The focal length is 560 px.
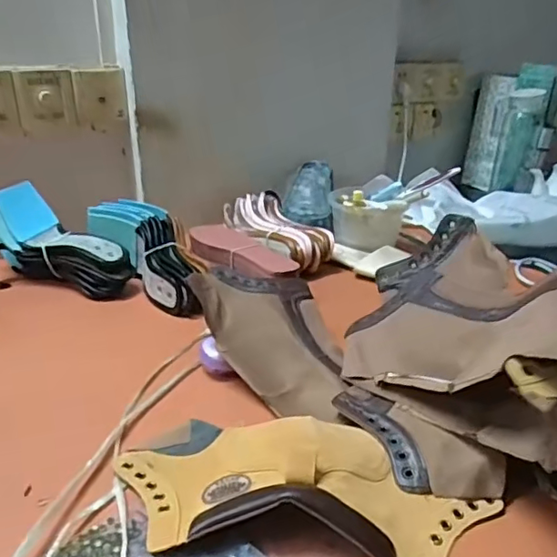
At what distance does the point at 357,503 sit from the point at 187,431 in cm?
17.4

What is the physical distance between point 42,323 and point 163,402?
0.270 meters

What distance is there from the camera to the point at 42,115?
2.871 ft

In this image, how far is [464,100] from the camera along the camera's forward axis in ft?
4.262

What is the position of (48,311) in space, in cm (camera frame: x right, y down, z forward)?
(-30.9, 4.5, 75.0)

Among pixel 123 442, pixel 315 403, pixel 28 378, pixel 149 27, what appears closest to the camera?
pixel 123 442

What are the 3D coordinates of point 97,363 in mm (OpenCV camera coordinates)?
(-240, 113, 740)

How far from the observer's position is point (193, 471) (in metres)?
0.466

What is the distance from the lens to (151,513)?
425 millimetres

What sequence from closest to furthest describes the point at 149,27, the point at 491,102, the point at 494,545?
the point at 494,545, the point at 149,27, the point at 491,102

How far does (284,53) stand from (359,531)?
0.994 metres

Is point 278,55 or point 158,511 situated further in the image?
point 278,55

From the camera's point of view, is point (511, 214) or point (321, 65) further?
point (321, 65)

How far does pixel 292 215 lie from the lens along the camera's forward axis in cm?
100.5

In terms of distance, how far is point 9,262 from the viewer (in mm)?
818

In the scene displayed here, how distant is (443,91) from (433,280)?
787mm

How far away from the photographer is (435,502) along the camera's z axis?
1.469ft

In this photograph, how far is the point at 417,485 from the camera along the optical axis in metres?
0.459

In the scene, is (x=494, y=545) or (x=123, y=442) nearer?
(x=494, y=545)

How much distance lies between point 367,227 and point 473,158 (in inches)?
22.65

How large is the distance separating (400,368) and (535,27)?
1442 millimetres

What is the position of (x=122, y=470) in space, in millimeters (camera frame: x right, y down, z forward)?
(-132, 162, 469)

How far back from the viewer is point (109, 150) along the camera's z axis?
0.959m
